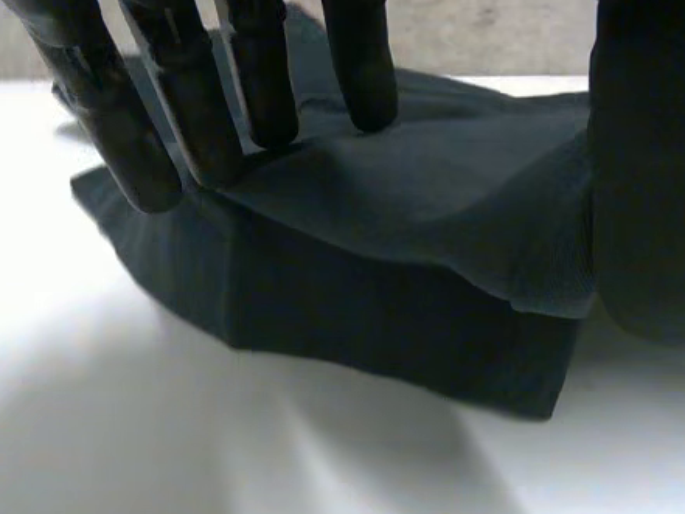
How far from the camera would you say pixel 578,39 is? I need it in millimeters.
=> 812 mm.
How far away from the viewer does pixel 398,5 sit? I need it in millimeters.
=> 722 mm.
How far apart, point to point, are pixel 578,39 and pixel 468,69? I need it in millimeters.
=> 165 mm.
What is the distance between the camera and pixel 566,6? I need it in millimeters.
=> 785 mm.
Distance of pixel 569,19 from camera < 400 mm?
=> No.
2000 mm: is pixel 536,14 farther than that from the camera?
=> No.
